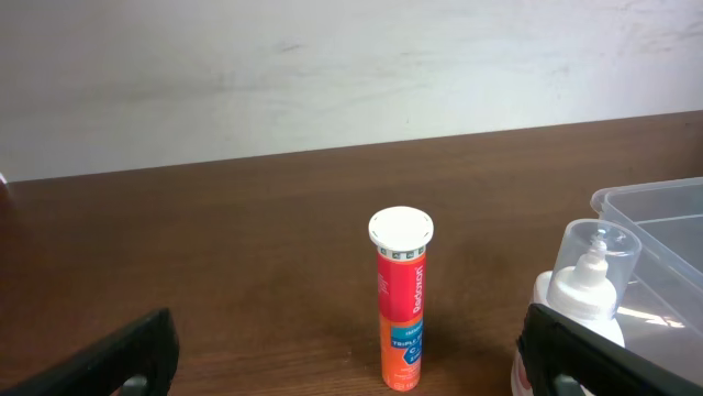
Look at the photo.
If the container at [655, 208] gets towed away from the middle of the image, which side goes last, right or left?
Answer: Left.
To tow the white bottle at [582, 292] further from the centre of the photo, which side of it should the rope be tied to, left or right?
Answer: Right.
Would the container at [655, 208] have to move rightward in the picture to reach its centre?
Answer: No.
